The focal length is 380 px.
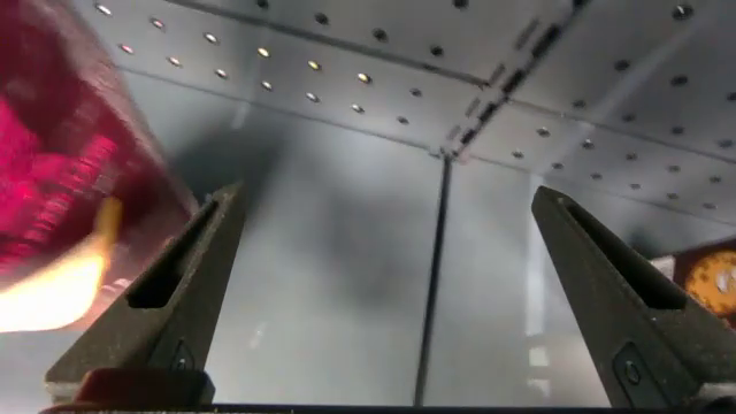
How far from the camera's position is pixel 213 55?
20.6 centimetres

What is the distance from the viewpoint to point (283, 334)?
0.191m

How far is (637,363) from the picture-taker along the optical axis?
75 mm

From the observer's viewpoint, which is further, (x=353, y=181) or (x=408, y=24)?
(x=353, y=181)

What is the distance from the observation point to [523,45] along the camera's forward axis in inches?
6.52

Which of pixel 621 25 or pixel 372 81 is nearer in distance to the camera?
pixel 621 25

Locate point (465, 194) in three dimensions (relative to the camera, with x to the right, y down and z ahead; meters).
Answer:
(0.065, -0.007, 0.242)

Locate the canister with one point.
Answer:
(58, 173)

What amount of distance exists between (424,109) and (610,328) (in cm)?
15.8

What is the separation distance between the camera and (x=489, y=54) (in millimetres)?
174

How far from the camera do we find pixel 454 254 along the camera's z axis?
0.737 feet

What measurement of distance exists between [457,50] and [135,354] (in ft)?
0.559

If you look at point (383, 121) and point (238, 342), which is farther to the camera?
point (383, 121)

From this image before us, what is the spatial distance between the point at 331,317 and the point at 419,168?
0.109 m

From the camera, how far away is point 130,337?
2.70 inches

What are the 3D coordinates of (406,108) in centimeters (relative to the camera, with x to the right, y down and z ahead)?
(2.4, -5.7, 21.8)

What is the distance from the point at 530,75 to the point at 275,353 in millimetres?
185

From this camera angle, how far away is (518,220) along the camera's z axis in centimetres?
24.1
